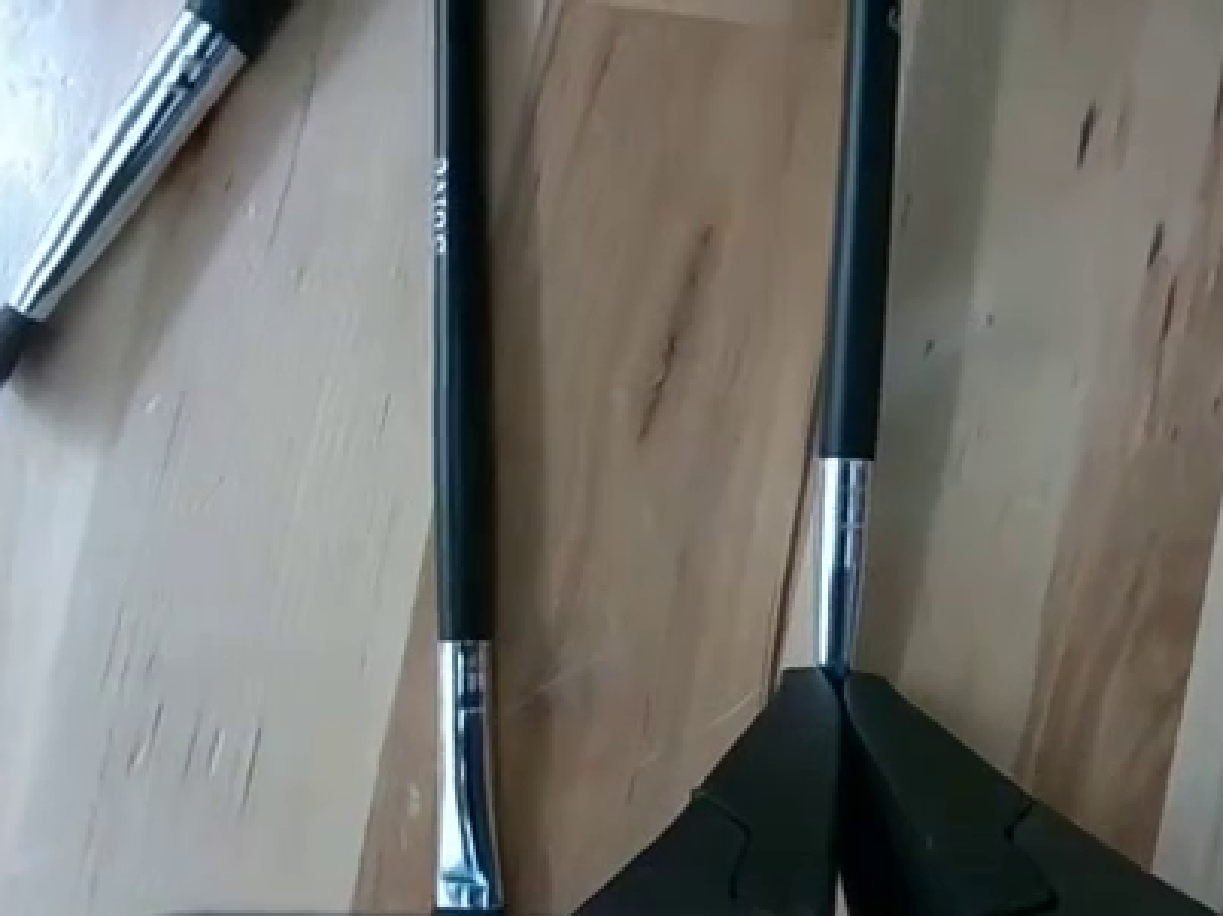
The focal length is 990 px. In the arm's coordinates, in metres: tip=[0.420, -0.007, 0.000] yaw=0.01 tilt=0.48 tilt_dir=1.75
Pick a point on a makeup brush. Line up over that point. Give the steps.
Makeup brush: at (116, 171)
Going straight down, the gripper lands at: (850, 724)
Gap right in the picture ≈ -0.082 m
Gap up in the picture ≈ 0.062 m
Picture right, in the arm's axes = (cos(yaw), sin(yaw)) = (cos(0.01), sin(0.01)) = (1.000, 0.010)
Picture up, in the arm's axes = (-sin(yaw), cos(yaw)) = (-0.010, 1.000)
Move = gap right × picture right + gap up × picture up = -0.082 × (1.000, 0.010) + 0.062 × (-0.010, 1.000) = (-0.083, 0.061) m
Goal = tip + move = (0.420, -0.007) + (-0.083, 0.061) = (0.337, 0.054) m
Length of the move = √((-0.083)² + 0.061²) = 0.103 m
Already lined up (within 0.02 m)? 0.103 ≥ 0.02, so no
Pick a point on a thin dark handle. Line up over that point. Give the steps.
Thin dark handle: at (863, 216)
Going straight down, the gripper lands at: (850, 724)
Gap right in the picture ≈ 0.001 m
Gap up in the picture ≈ 0.050 m
Picture right, in the arm's axes = (cos(yaw), sin(yaw)) = (cos(0.01), sin(0.01)) = (1.000, 0.010)
Picture up, in the arm's axes = (-sin(yaw), cos(yaw)) = (-0.010, 1.000)
Move = gap right × picture right + gap up × picture up = 0.001 × (1.000, 0.010) + 0.050 × (-0.010, 1.000) = (0.001, 0.050) m
Goal = tip + move = (0.420, -0.007) + (0.001, 0.050) = (0.421, 0.043) m
Length of the move = √(0.001² + 0.050²) = 0.050 m
Already lined up (within 0.02 m)? 0.050 ≥ 0.02, so no
